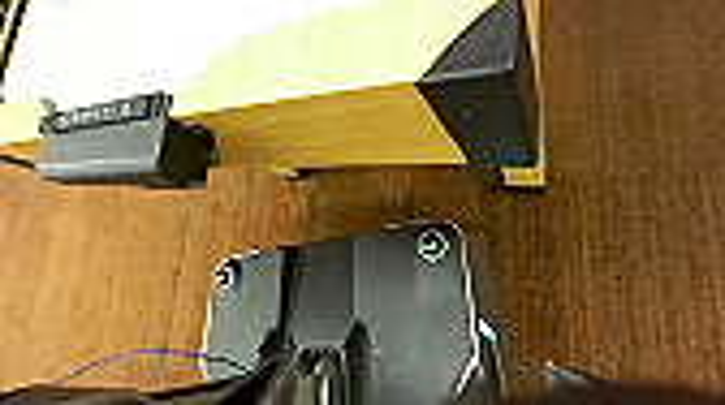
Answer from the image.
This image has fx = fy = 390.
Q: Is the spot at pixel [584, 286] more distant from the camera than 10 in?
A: yes
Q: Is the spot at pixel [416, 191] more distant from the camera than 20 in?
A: yes
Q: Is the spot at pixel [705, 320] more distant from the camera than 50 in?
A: no
